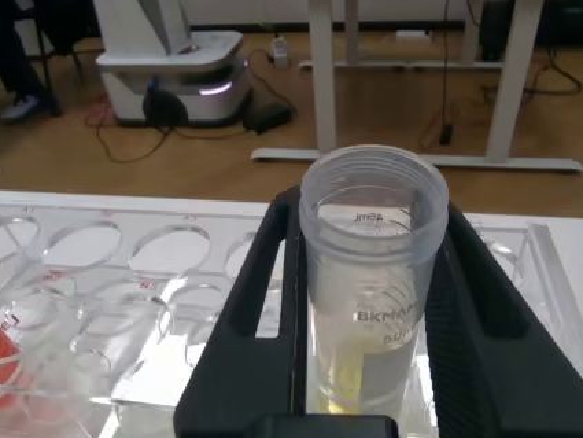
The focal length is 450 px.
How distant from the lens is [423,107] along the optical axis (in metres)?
1.976

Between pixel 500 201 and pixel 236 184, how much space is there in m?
0.909

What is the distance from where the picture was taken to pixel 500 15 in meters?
2.385

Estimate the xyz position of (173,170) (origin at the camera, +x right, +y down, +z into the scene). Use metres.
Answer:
(-0.445, -0.183, 1.745)

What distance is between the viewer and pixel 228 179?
166.6cm

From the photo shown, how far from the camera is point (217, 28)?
317.3 cm

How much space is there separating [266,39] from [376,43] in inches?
29.04

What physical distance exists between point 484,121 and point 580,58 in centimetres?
95.8

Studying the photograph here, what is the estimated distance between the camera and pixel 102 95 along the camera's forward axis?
2380 mm

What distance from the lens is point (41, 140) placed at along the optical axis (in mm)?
2041

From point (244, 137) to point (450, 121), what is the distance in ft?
2.871

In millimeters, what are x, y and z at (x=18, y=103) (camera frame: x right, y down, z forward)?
(-1299, -551, 2230)

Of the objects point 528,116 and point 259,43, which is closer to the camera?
point 528,116

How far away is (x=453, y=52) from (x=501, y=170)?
1226mm

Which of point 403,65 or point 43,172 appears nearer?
point 43,172

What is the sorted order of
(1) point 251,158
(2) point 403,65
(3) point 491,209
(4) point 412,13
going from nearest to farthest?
(3) point 491,209, (1) point 251,158, (2) point 403,65, (4) point 412,13

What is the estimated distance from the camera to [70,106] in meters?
2.306

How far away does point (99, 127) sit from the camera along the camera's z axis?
2.099 meters

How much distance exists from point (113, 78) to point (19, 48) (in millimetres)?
538

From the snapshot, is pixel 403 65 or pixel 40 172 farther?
pixel 403 65

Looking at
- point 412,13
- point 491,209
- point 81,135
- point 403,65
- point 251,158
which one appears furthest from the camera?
point 412,13

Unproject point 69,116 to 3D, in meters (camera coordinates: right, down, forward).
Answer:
(-1.058, -0.492, 2.220)

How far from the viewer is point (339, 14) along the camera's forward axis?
2984mm
